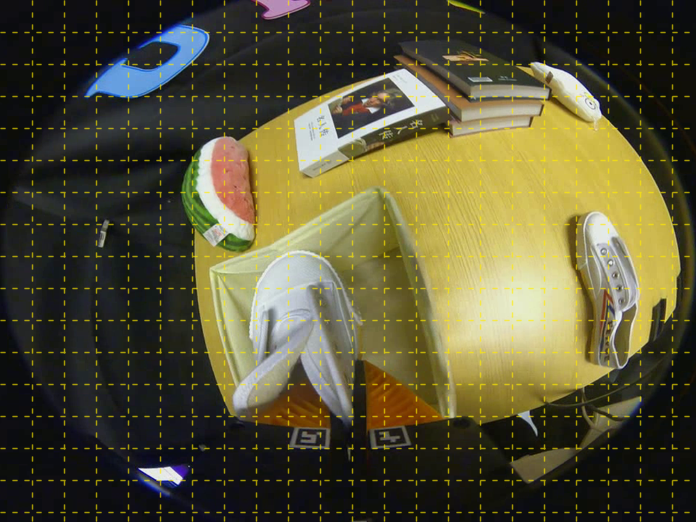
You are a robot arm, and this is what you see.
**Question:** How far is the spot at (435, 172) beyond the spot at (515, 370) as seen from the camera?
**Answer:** 9 cm

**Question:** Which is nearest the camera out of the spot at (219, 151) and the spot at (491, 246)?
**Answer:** the spot at (491, 246)

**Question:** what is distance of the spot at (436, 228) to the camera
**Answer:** 31 cm

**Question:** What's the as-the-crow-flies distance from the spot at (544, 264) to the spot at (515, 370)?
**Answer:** 17 cm

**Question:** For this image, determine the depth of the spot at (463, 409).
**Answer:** 25 cm

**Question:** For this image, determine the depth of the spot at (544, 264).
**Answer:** 24 cm

